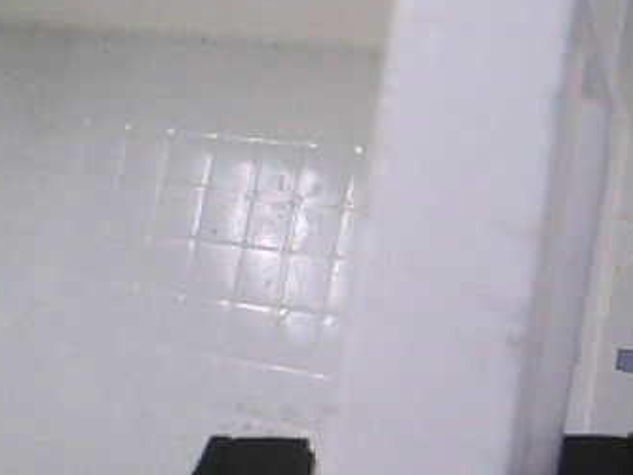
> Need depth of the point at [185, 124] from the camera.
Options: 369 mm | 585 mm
369 mm
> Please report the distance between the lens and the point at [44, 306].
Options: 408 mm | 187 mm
408 mm
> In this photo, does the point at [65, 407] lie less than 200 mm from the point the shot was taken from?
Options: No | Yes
No
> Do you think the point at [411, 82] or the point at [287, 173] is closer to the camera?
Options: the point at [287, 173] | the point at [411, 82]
the point at [411, 82]
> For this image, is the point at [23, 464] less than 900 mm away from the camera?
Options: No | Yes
Yes
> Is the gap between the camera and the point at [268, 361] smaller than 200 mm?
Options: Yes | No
No
